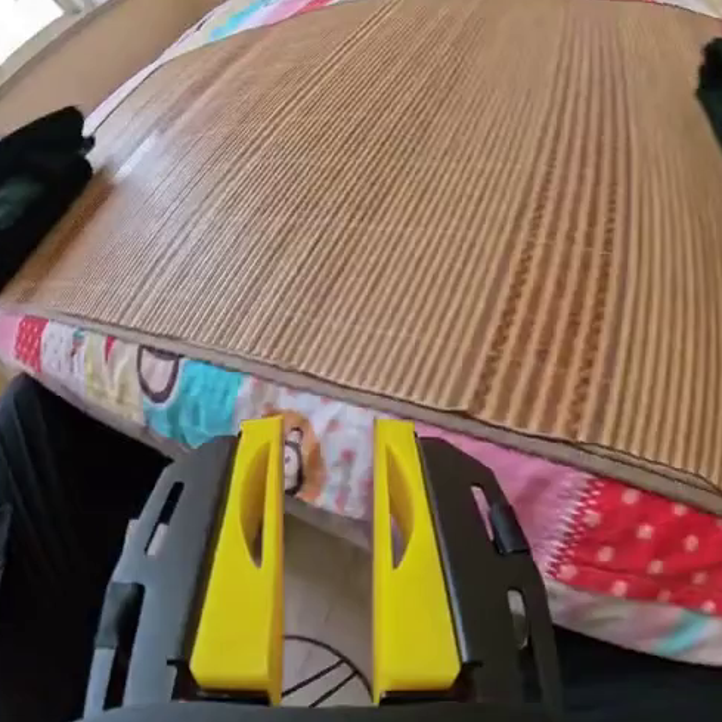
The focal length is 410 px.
**Question:** The spot at pixel (254, 133) — depth? [meters]
**Answer:** approx. 0.427m

**Question:** Which one is less deep in the scene, the spot at pixel (638, 164) or the spot at pixel (114, 353)?
**Answer:** the spot at pixel (638, 164)

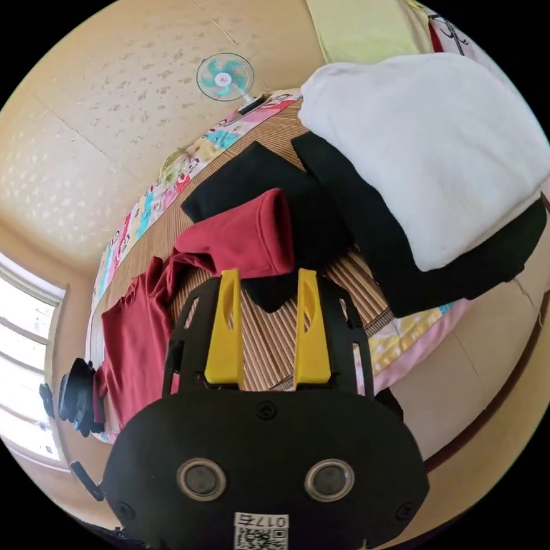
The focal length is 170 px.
**Question:** The black garment at (266, 176) — depth? [meters]
**Answer:** approx. 0.234m

**Question:** Which one is less deep in the scene, the spot at pixel (417, 248) or the spot at pixel (206, 127)?
**Answer:** the spot at pixel (417, 248)

